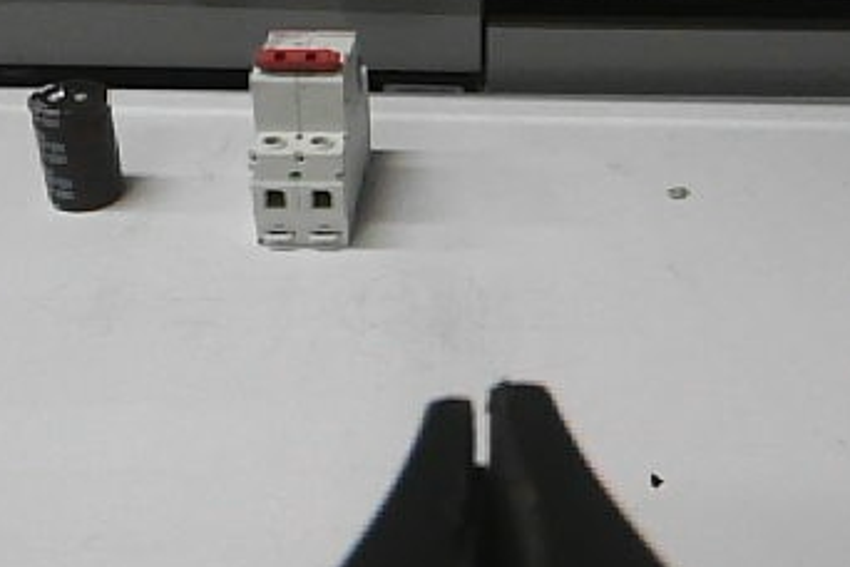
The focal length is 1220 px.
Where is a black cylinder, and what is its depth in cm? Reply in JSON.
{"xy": [73, 145], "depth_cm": 47.9}
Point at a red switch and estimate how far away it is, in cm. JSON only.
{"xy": [306, 140], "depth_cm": 45.6}
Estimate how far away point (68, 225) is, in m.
0.48
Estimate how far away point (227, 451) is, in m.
0.37
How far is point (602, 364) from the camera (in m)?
0.41
